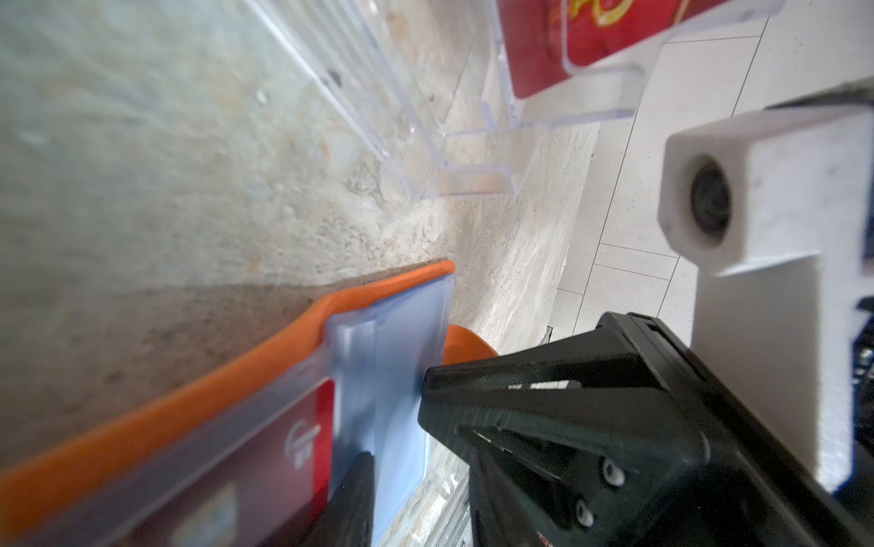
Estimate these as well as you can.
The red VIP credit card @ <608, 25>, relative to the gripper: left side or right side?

Right

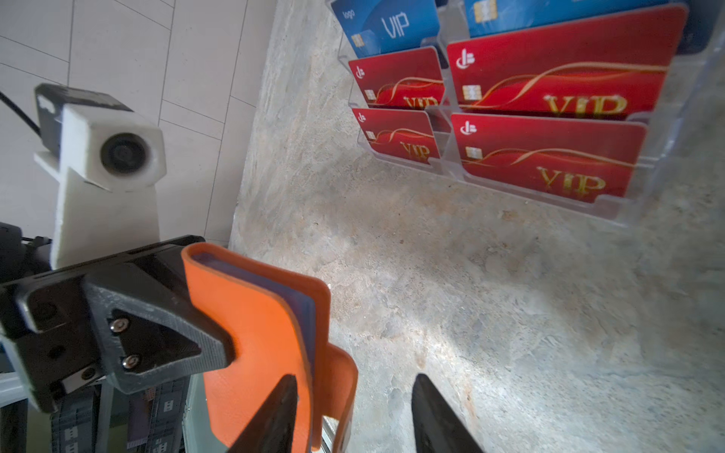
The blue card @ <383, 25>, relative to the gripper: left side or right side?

Right

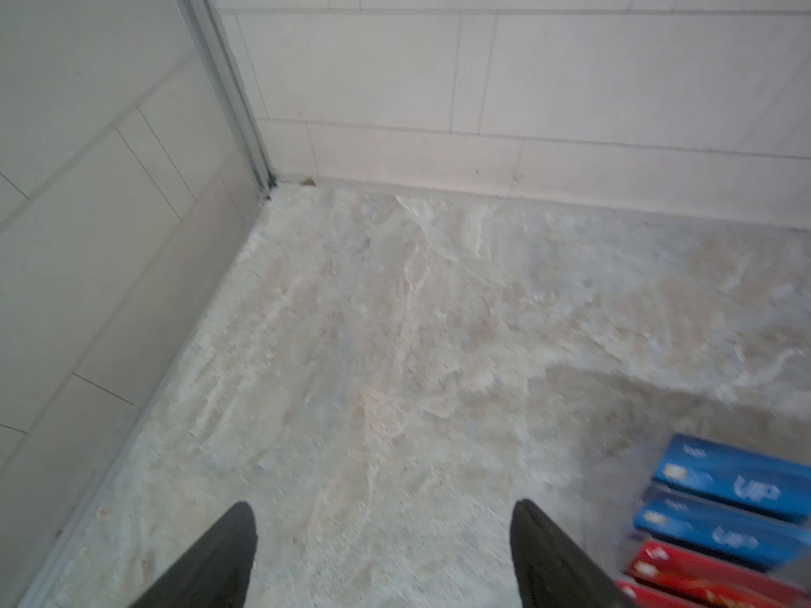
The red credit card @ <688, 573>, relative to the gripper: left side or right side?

Right

